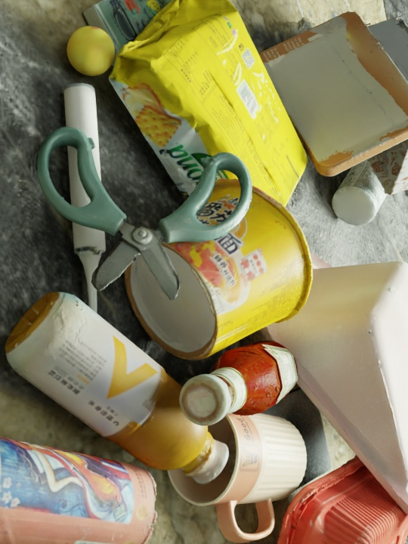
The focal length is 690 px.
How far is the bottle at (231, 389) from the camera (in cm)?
56.1
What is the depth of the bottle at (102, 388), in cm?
52.1
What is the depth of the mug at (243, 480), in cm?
61.1
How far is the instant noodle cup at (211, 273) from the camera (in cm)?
59.7
